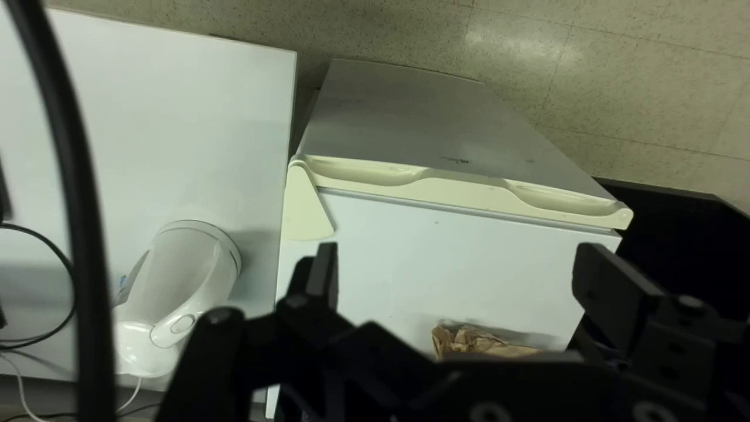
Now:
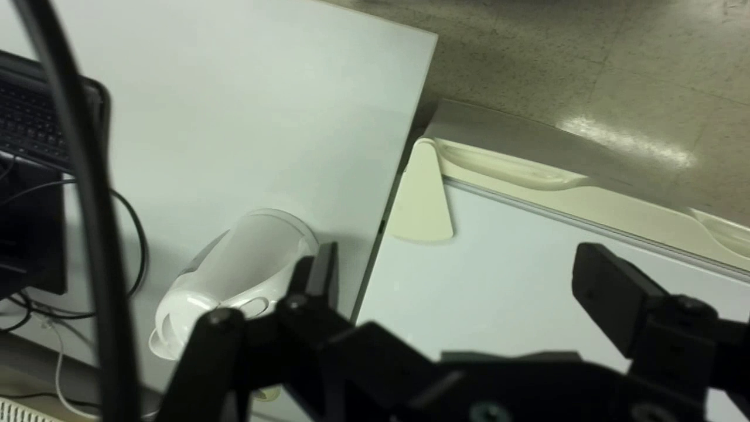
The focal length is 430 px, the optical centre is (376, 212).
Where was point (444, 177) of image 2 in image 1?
[317, 187]
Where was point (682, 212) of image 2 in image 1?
[498, 185]
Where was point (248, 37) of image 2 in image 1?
[117, 73]
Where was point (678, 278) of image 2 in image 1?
[503, 232]
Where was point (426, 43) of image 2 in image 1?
[289, 60]
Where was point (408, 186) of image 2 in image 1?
[289, 201]
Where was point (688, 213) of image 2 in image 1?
[502, 185]
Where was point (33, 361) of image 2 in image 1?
out of view
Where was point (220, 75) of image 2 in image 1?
[99, 111]
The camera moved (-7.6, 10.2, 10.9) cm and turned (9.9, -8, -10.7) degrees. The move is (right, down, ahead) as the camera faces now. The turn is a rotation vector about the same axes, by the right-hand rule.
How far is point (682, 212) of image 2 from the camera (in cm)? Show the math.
In image 1: (498, 185)
Lens distortion: small
With the camera's turn undone = (498, 185) rotated by (-9.9, 8, 10.7) degrees = (563, 290)
Disparity in x = 563 − 682 = -119 px
Pixels from centre = 563 − 376 = 187 px
Depth = (focal length × move right − pixels from centre × move ahead) ÷ disparity = (430 × (-7.6) − 187 × 10.9) ÷ (-119) = (-3268 − 2038.3) ÷ (-119) = -5306.3 ÷ (-119) = 44.6 cm
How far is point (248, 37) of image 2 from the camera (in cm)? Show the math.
In image 1: (117, 73)
Lens distortion: small
With the camera's turn undone = (117, 73) rotated by (-9.9, 8, 10.7) degrees = (222, 122)
Disparity in y = 122 − 37 = 85 px
Pixels from centre = 122 − 212 = -90 px
Depth = (focal length × move down − pixels from centre × move ahead) ÷ disparity = (430 × 10.2 − (-90) × 10.9) ÷ 85 = (4386 − (-981)) ÷ 85 = 5367 ÷ 85 = 63.1 cm
